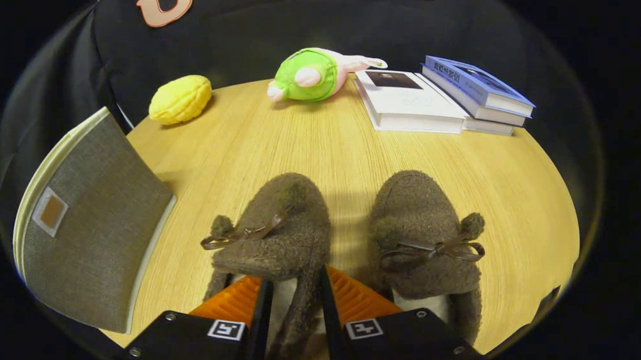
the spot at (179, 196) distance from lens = 9.9 in
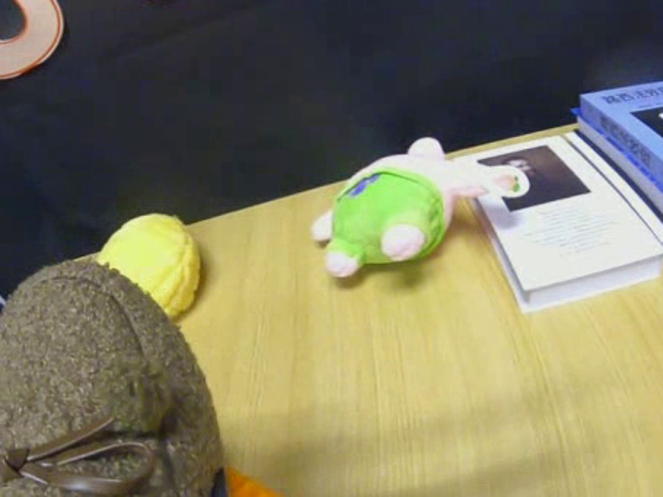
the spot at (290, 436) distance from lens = 15.6 in
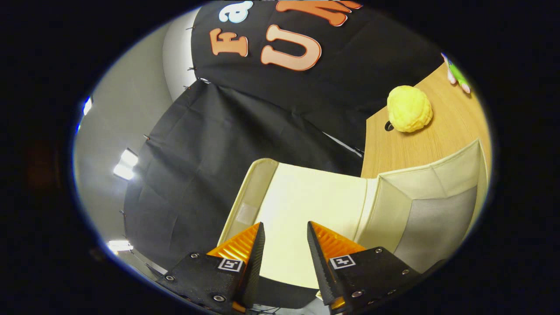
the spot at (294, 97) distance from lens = 31.7 in
